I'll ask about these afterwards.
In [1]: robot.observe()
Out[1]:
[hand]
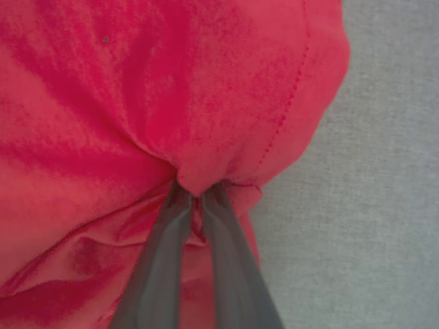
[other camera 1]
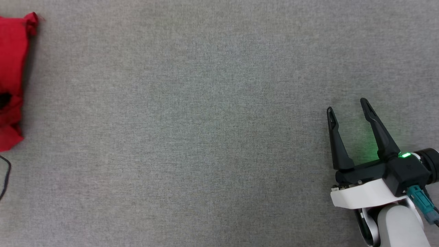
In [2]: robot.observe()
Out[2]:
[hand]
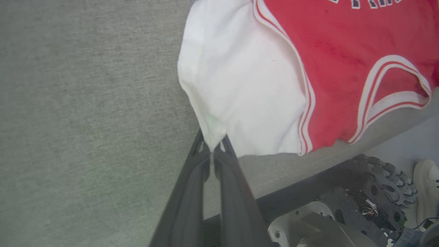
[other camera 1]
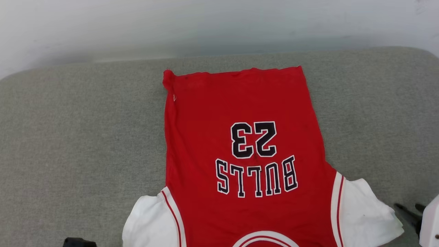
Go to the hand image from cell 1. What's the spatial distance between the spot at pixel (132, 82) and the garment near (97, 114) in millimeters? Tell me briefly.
Somewhere around 21 millimetres.
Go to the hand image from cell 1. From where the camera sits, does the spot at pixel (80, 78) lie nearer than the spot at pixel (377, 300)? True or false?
true
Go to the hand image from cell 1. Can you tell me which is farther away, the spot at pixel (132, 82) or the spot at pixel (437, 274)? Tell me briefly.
I'd go with the spot at pixel (437, 274).
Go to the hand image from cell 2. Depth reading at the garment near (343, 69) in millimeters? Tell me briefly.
That's 169 millimetres.
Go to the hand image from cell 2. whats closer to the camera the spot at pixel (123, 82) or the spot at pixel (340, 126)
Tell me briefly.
The spot at pixel (123, 82) is the nearer one.
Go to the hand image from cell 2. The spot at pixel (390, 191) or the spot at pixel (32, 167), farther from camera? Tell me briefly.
The spot at pixel (390, 191) is farther.
